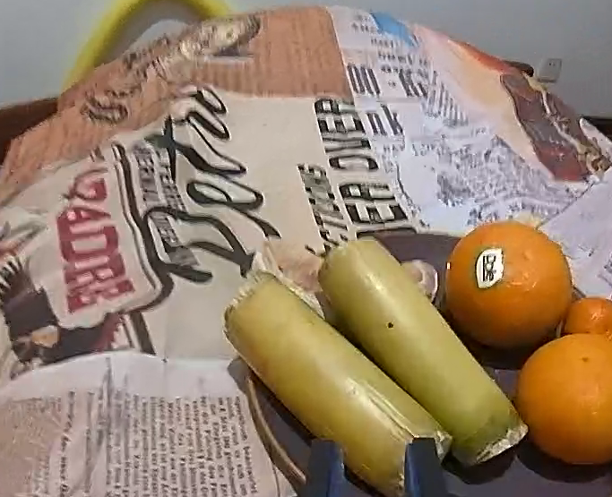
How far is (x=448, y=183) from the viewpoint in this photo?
43.7 cm

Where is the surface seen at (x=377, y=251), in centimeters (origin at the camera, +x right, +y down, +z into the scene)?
(3.2, 0.1, 24.6)

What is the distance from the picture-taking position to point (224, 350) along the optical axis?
0.26m

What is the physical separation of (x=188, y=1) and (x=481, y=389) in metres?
1.36

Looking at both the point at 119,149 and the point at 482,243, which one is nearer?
the point at 482,243

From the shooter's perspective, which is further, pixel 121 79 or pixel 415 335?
pixel 121 79

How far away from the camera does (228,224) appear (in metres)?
0.36

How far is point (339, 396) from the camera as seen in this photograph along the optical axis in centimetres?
20.5

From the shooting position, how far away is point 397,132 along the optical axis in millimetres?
508

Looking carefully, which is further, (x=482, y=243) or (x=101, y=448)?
(x=482, y=243)

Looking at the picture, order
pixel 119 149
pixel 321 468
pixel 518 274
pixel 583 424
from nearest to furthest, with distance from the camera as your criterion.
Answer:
1. pixel 321 468
2. pixel 583 424
3. pixel 518 274
4. pixel 119 149

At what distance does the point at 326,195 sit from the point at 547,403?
0.791ft

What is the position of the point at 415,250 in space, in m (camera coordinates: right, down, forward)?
(0.063, 0.001, 0.313)

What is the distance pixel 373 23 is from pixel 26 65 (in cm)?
106.5

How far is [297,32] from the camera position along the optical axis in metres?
0.60

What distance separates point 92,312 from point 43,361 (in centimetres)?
3.7

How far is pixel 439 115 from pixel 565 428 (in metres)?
0.41

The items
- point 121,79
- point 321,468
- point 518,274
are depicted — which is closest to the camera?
point 321,468

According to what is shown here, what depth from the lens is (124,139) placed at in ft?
1.63

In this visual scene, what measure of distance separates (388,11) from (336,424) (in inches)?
59.38

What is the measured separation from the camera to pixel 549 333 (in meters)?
0.26

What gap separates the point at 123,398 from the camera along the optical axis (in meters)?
0.23

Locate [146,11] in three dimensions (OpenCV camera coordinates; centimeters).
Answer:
(-42.3, -61.7, 129.5)
